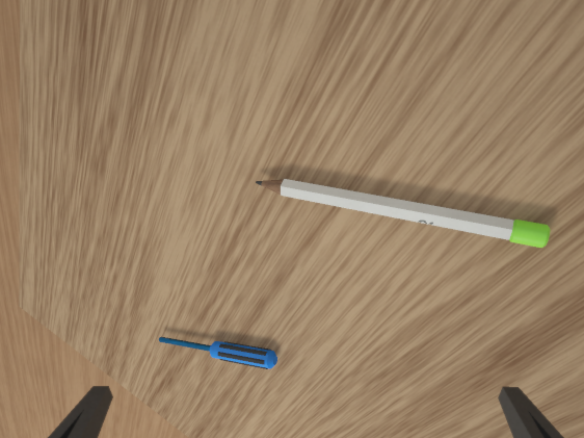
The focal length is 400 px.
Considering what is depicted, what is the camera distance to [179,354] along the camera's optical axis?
325mm

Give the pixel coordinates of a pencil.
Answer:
[415, 211]

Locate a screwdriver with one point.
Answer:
[232,352]

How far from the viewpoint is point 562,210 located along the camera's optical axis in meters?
0.159

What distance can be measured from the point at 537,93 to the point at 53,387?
0.550 meters

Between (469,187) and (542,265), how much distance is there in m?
0.047

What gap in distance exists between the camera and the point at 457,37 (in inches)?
5.85

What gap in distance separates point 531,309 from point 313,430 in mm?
188

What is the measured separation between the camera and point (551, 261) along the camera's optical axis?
0.557 feet

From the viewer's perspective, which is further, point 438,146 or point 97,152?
point 97,152

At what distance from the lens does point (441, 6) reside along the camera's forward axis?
0.147 meters

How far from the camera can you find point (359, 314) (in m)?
0.228

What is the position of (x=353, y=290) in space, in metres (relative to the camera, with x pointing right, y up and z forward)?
(0.034, -0.040, 0.221)

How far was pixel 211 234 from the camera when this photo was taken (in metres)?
0.248

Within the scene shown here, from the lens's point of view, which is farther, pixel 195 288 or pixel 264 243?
pixel 195 288

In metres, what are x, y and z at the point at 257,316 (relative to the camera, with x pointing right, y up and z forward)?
(-0.023, -0.064, 0.265)

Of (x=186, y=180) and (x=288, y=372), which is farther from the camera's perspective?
(x=288, y=372)

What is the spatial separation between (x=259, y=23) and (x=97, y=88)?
112 mm

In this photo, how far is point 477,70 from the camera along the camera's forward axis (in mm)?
150
